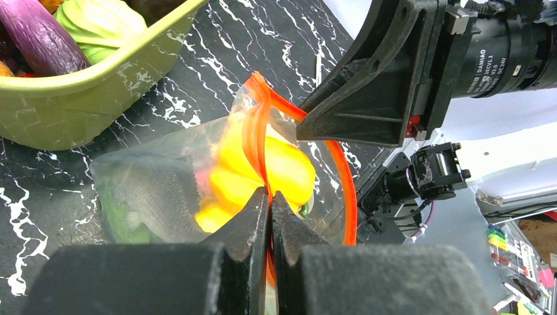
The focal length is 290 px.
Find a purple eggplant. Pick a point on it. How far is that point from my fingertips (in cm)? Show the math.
Where the fingertips would meet: pixel (269, 196), depth ≈ 14.9 cm
Purple eggplant: pixel (49, 48), depth ≈ 24.3 cm
Ahead = object depth − fingertip depth = 24.3 − 14.9 = 9.4 cm
Right of the fingertips ≈ -19.2 cm
Down from the fingertips ≈ -11.5 cm
Distance = √(ahead² + right² + down²) = √(9.4² + (-19.2)² + (-11.5)²) = 24.3 cm
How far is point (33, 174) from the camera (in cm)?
30.0
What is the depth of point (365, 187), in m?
0.53
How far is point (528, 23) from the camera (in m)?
0.17
